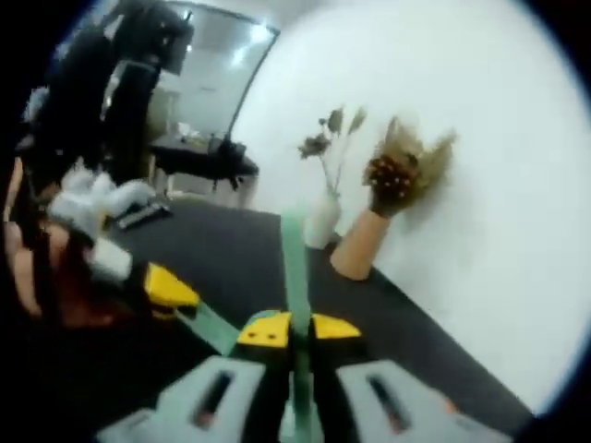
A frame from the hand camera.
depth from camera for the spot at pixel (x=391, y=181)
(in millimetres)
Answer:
298
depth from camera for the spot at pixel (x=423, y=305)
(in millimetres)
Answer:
357
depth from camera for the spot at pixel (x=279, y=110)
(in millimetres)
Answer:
1041
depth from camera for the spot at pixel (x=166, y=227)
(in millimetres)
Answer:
282
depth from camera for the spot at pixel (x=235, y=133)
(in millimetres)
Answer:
1796
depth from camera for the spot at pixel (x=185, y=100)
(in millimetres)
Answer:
1516
